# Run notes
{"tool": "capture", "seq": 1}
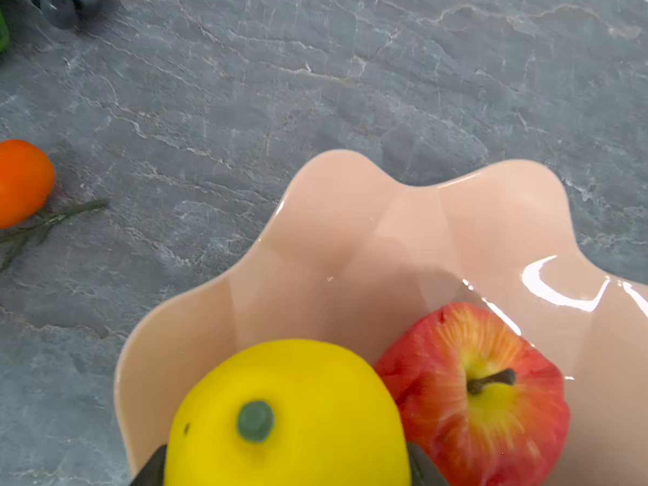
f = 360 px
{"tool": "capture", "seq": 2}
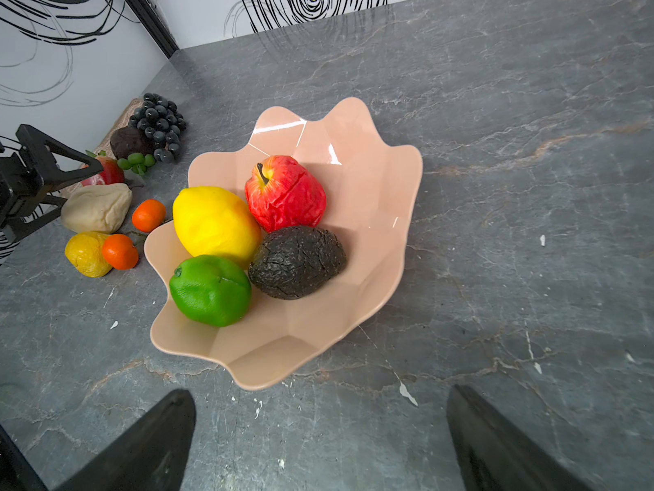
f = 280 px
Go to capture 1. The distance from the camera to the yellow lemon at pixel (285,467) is 2.4 in.
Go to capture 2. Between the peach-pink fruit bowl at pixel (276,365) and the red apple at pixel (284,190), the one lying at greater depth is the red apple.
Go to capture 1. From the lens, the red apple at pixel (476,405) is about 5.1 in away.
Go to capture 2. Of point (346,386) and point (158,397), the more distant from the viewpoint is point (158,397).
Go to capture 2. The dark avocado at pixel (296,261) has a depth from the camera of 8.2 in.
